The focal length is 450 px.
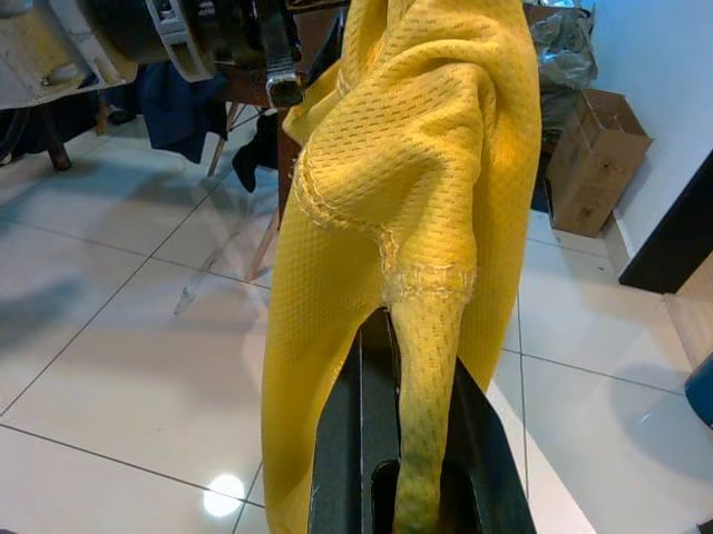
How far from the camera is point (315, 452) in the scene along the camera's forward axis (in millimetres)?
69

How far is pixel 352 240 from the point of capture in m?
0.097

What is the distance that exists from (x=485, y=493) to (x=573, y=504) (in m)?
1.060

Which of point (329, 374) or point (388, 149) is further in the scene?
point (329, 374)

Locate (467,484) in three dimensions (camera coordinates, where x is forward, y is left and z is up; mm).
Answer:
(63, -16, -32)

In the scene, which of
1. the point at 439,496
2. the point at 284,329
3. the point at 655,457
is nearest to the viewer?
the point at 439,496

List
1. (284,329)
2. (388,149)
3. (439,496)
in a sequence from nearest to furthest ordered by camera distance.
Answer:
(439,496) → (388,149) → (284,329)

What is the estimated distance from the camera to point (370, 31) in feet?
0.368

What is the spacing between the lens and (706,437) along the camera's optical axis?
1033 mm

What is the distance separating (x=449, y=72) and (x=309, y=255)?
0.154ft

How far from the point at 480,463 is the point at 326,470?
0.87 inches

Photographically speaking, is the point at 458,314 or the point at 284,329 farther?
the point at 284,329

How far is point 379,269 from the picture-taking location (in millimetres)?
102

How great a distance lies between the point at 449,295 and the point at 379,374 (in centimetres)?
1.8

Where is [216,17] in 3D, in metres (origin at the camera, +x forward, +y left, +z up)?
(0.179, 0.054, 0.097)

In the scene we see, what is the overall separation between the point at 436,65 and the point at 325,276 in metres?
0.051

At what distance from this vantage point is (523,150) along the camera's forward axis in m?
0.090

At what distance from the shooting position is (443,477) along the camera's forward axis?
0.210ft

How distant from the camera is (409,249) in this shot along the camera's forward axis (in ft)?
0.241

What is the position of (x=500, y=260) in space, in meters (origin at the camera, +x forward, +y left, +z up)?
(0.101, -0.033, 0.000)

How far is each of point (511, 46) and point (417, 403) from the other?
0.222 ft

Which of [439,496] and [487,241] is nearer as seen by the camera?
[439,496]

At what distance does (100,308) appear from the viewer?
1137 millimetres
